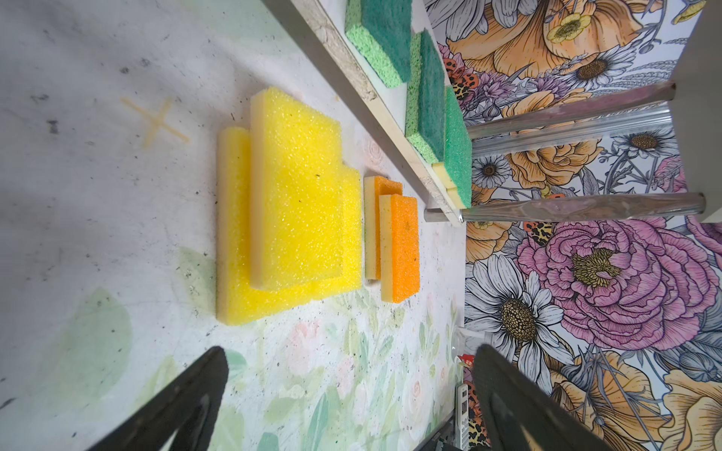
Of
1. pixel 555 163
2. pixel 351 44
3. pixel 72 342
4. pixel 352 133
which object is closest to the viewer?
pixel 72 342

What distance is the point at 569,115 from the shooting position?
0.41 metres

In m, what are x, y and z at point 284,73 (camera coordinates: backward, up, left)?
(-0.216, 0.115, 0.058)

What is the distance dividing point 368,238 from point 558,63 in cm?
64.0

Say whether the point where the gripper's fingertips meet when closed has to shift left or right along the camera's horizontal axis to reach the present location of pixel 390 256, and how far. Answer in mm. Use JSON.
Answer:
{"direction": "right", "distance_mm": 43}

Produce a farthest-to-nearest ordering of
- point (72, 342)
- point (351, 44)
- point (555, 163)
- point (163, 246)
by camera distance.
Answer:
point (555, 163)
point (351, 44)
point (163, 246)
point (72, 342)

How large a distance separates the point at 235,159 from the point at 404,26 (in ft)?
0.56

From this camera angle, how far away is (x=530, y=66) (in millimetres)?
594

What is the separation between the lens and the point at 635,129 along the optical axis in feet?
2.24

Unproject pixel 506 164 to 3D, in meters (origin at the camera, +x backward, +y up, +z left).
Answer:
(-0.847, 0.166, -0.519)

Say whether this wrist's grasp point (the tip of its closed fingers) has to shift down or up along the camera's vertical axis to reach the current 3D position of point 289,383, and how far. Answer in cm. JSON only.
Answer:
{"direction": "down", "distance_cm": 7.7}

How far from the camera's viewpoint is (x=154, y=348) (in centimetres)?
13.5

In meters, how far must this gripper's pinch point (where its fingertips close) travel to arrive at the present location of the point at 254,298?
0.09

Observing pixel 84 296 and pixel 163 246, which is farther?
pixel 163 246

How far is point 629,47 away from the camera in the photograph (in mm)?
526

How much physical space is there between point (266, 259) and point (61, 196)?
0.09 metres

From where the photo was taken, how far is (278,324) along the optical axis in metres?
0.20

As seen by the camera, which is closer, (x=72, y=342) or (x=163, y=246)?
(x=72, y=342)

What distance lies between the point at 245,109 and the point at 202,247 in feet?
0.32

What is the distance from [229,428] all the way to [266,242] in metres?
0.12

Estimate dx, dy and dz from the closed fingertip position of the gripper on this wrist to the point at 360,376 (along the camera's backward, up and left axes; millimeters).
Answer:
(-195, -120, -10)

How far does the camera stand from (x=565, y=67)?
23.02 inches

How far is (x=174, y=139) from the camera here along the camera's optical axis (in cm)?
14.7

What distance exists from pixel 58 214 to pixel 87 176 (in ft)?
0.06

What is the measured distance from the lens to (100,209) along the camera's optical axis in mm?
120

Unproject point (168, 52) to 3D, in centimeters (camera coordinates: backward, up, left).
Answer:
(-14.6, 8.9, 10.6)
